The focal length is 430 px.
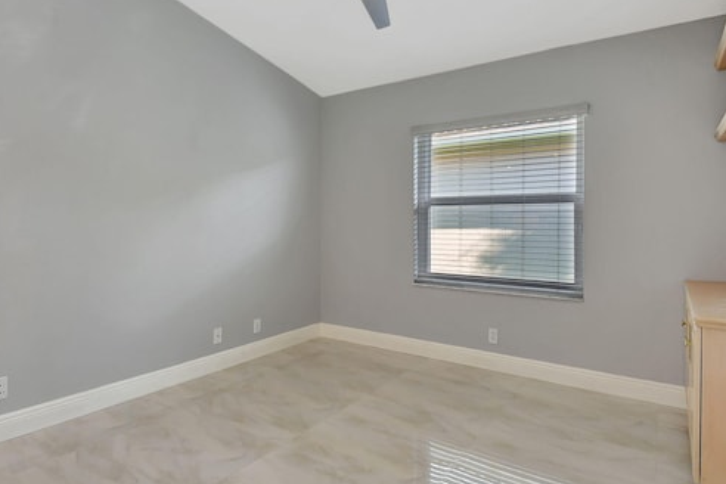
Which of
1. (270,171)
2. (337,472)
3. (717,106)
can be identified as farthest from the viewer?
(270,171)

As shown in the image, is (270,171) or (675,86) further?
(270,171)

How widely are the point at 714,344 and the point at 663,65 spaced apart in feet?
6.49

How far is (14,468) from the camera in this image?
2.07 m

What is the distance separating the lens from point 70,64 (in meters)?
2.64

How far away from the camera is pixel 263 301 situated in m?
3.85

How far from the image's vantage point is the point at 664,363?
107 inches

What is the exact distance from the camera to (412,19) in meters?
3.01

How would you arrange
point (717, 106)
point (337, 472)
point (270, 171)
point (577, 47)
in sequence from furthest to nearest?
point (270, 171)
point (577, 47)
point (717, 106)
point (337, 472)

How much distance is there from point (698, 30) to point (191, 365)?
162 inches

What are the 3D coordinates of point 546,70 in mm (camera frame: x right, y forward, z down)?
(1363, 3176, -1267)

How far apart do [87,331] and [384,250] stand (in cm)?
240

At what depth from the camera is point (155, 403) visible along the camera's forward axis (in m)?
2.82

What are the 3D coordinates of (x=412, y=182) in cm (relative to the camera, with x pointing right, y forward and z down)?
(45, 386, -53)

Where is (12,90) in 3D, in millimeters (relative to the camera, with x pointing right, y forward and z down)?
(-1925, 2421, -827)

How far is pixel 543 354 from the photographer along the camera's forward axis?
10.4 ft

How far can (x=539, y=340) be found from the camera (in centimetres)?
319

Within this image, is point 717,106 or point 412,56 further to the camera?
point 412,56

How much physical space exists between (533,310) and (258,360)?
7.58ft

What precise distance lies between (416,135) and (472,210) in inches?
33.3

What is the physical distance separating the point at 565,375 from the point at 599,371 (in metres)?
0.23

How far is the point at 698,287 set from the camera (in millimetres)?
2440
